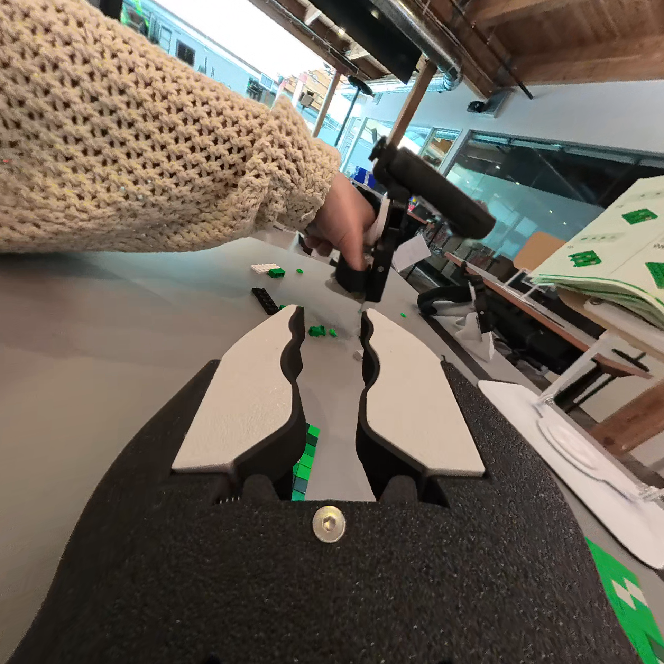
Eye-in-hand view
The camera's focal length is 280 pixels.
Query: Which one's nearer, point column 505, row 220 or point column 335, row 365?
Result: point column 335, row 365
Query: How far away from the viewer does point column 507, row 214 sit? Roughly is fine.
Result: 4.2 m
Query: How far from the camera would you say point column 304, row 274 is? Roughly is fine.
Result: 0.4 m
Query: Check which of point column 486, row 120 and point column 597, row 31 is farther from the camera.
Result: point column 486, row 120
